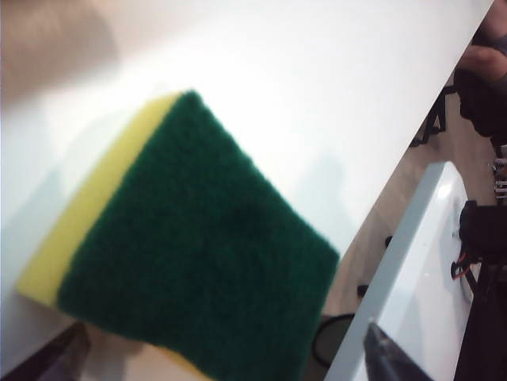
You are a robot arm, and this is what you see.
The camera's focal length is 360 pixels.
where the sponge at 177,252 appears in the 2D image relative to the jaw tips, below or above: above
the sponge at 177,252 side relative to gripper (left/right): left
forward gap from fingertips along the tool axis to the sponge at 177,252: 2 centimeters
